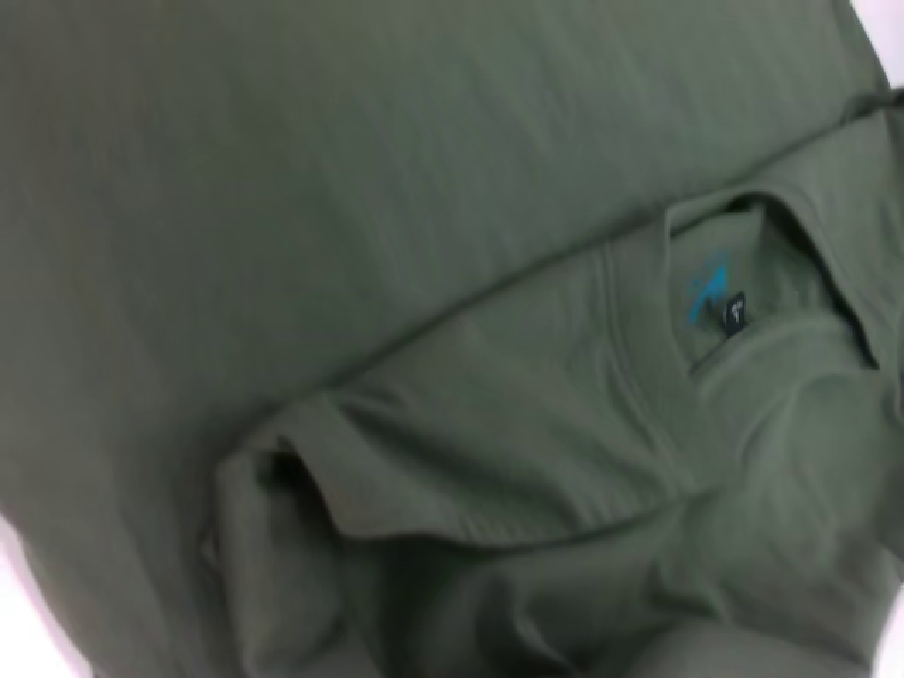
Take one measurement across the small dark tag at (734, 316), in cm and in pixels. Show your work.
True size ≈ 1.7 cm
Opposite edges: (734, 295), (734, 334)
Size in pixels = 334 - 295 = 39 px
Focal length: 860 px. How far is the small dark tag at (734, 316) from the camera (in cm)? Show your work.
Distance from the camera = focal length × true size / size in pixels = 860 × 1.7 / 39 = 37.5 cm
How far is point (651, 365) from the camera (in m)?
0.311
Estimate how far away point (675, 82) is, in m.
0.377
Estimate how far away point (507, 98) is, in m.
0.306
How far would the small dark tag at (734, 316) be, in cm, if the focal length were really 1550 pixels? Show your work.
Distance from the camera = focal length × true size / size in pixels = 1550 × 1.7 / 39 = 67.6 cm
